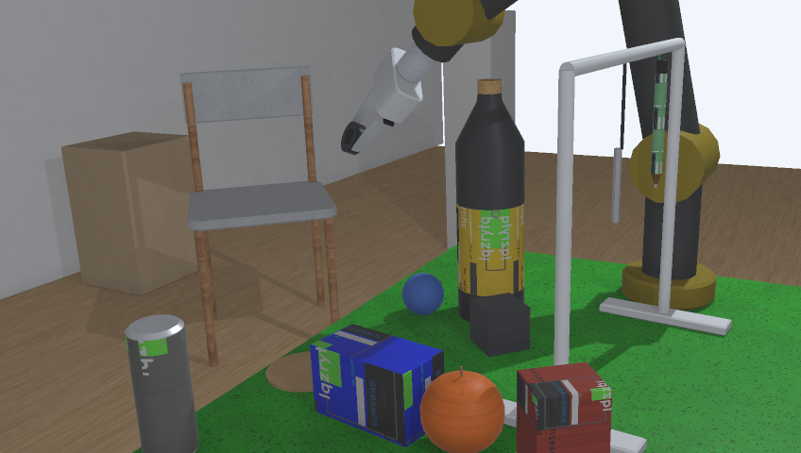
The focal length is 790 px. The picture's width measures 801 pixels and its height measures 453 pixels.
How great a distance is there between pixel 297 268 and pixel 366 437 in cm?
252.1

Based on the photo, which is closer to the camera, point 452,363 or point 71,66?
point 452,363

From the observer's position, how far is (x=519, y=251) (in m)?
1.02

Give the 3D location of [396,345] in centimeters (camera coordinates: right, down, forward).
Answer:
(-0.4, 12.0, 80.1)

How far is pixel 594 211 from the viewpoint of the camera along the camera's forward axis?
392.3 cm

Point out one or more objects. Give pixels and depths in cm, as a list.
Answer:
- can [162, 384]: 72.2 cm
- box [374, 381]: 76.5 cm

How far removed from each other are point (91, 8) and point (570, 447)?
324.5cm

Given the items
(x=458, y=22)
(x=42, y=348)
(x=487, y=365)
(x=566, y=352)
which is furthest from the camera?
(x=42, y=348)

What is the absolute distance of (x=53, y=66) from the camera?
312.9cm

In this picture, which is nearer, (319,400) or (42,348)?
(319,400)

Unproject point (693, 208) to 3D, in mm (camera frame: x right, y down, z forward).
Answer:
(385, -24, 1043)

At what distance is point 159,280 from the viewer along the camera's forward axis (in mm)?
3095

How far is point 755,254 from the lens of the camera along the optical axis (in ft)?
10.56

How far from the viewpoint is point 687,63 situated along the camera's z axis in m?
1.02

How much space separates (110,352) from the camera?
2.55 metres

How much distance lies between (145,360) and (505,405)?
0.35m

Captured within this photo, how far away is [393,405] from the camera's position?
0.76m

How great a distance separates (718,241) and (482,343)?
2.75 meters
